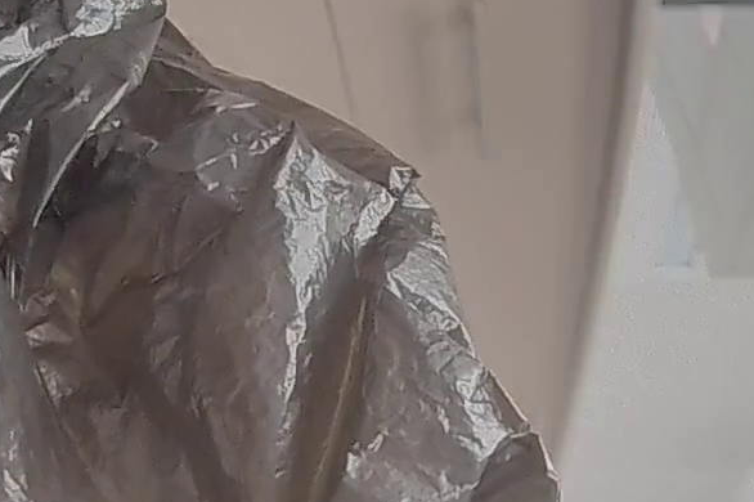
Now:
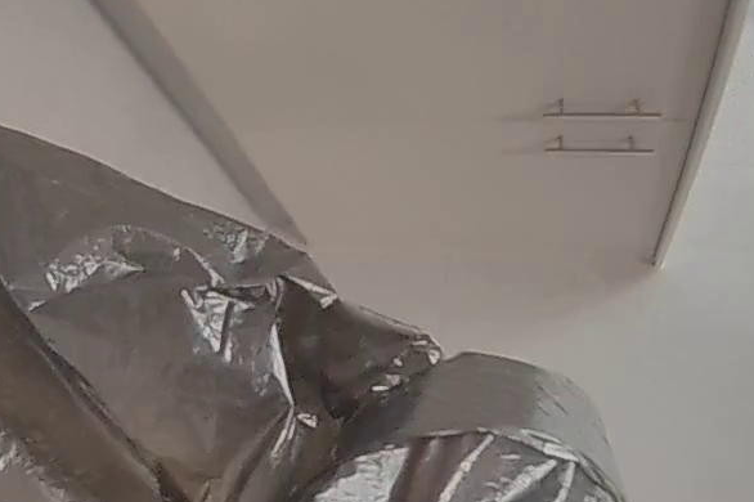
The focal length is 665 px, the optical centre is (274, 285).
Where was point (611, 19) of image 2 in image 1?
[482, 341]
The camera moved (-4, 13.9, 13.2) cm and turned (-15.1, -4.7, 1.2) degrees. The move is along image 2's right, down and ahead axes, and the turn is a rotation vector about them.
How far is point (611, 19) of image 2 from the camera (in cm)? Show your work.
Match in image 1: (482, 341)
Lens distortion: too large to triangulate
Depth ≈ 63.8 cm
